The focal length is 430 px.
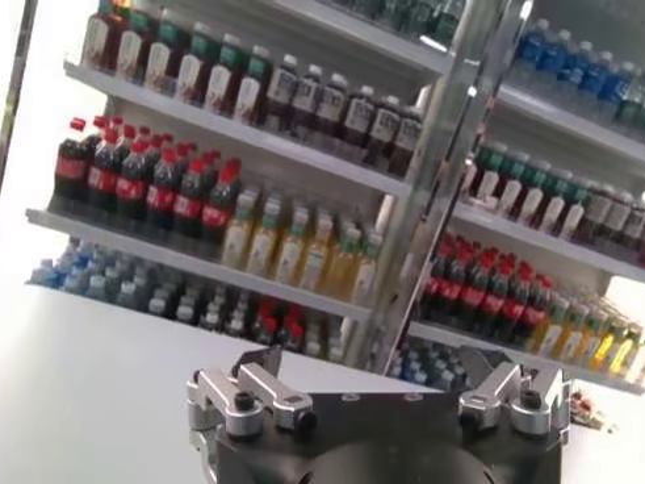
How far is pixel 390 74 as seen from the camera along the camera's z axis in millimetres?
1328

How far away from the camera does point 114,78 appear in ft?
3.45

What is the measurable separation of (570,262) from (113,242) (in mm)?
1560

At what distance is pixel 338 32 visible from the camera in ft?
3.77

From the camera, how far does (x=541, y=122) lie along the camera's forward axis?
127.5cm

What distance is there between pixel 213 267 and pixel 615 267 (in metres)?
1.20

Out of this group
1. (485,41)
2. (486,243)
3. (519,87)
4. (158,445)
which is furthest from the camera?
(486,243)

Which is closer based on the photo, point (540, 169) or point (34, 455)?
point (34, 455)

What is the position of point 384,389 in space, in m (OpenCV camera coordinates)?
(0.091, 0.217, 0.628)

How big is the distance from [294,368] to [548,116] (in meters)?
1.05

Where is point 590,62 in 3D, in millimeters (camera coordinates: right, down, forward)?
(768, -514, 1198)

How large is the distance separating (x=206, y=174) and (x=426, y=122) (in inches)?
24.11

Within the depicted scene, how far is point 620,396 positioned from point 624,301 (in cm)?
34.4

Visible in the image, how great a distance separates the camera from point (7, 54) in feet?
5.25

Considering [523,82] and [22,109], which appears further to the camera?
[22,109]

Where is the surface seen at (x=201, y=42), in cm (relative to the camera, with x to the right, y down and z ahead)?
(-29.5, -48.7, 108.4)

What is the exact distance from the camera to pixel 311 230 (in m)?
1.19

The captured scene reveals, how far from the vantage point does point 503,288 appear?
4.053 feet

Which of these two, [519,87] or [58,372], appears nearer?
[58,372]

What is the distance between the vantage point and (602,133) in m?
1.21

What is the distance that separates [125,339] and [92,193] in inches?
27.17

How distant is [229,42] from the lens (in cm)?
108.7

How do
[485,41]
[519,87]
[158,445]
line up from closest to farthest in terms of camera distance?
[158,445] < [485,41] < [519,87]
